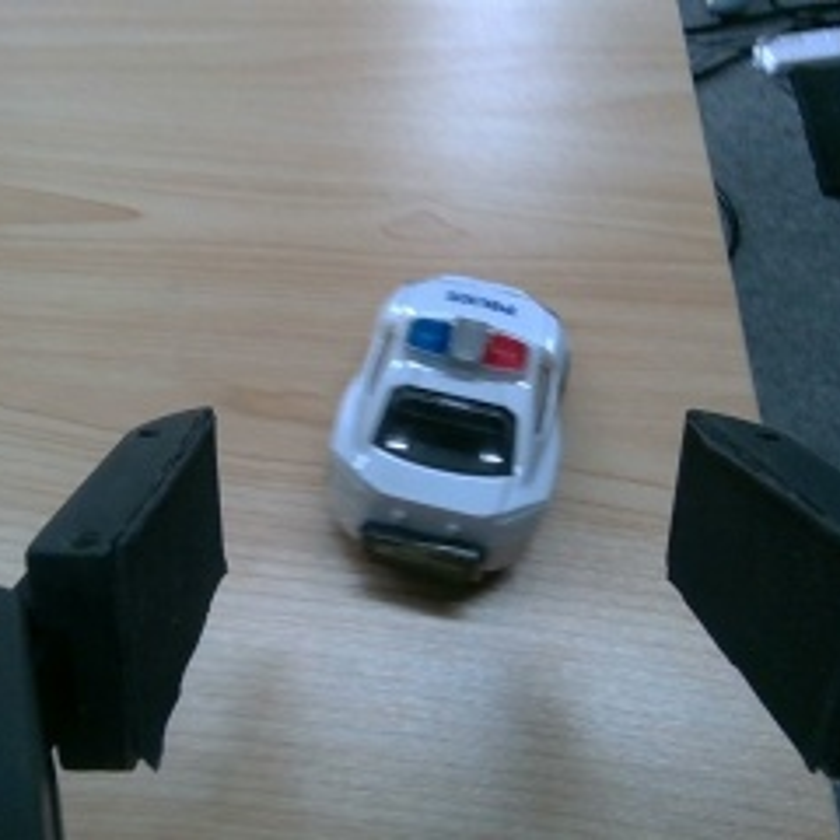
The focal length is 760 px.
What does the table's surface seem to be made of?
Wood or wood-effect laminate
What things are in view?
Toy police car, table, black gripper jaws, grey floor, cables
For my lab report, what is the width of the white toy police car located at (446, 453)? Use metres. Roughly is fine.
0.04 meters.
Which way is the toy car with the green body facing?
The toy car's body is white, not green
